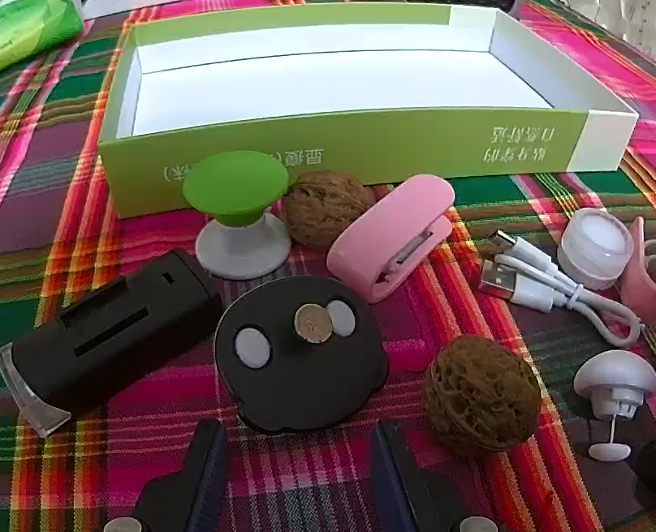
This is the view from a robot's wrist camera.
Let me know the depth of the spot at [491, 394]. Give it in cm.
11.0cm

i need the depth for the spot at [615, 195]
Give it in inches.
8.3in

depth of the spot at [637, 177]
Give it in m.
0.226m

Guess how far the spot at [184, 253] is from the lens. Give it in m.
0.144m

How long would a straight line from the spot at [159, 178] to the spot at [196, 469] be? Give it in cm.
11.6cm

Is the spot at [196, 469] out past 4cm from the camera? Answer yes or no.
Yes

